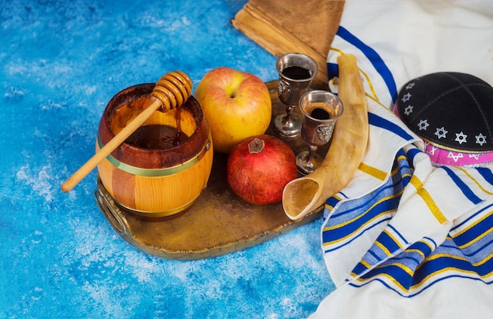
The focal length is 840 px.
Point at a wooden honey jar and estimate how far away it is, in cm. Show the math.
Location: (154, 154)
Edges: (135, 85), (172, 213)
Size in pixels = √((172 - 135)² + (213 - 85)²) = 133 px
Real size ≈ 12.6 cm
Depth = focal length · real size / size in pixels = 840 · 12.6 / 133 = 79.6 cm
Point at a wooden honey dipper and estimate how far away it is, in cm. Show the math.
Location: (161, 102)
Edges: (63, 191), (187, 76)
Size in pixels = √((187 - 63)² + (191 - 76)²) = 169 px
Real size ≈ 15.7 cm
Depth = focal length · real size / size in pixels = 840 · 15.7 / 169 = 78.0 cm
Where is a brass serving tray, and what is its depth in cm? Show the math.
Location: (209, 214)
Edges: (128, 241), (325, 151)
Size in pixels = √((325 - 128)² + (241 - 151)²) = 217 px
Real size ≈ 21.5 cm
Depth = focal length · real size / size in pixels = 840 · 21.5 / 217 = 83.2 cm
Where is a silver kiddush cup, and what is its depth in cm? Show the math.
Location: (293, 89)
Edges: (285, 135), (298, 53)
Size in pixels = √((298 - 285)² + (135 - 53)²) = 83 px
Real size ≈ 8.9 cm
Depth = focal length · real size / size in pixels = 840 · 8.9 / 83 = 90.1 cm
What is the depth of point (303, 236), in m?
0.874
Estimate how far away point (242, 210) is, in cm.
85.4
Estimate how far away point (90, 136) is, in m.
0.952
